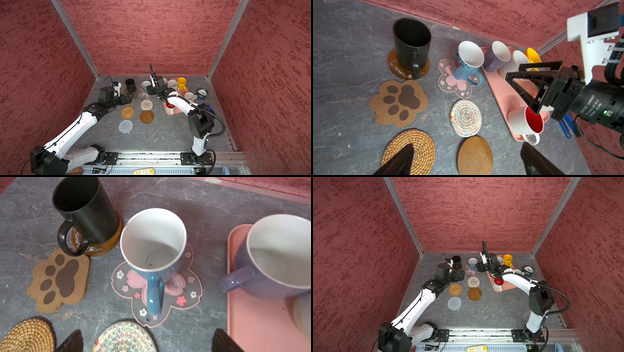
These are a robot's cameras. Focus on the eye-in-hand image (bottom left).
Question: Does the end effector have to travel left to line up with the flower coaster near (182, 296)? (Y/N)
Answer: N

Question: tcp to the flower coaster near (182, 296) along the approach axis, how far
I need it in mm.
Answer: approx. 142 mm

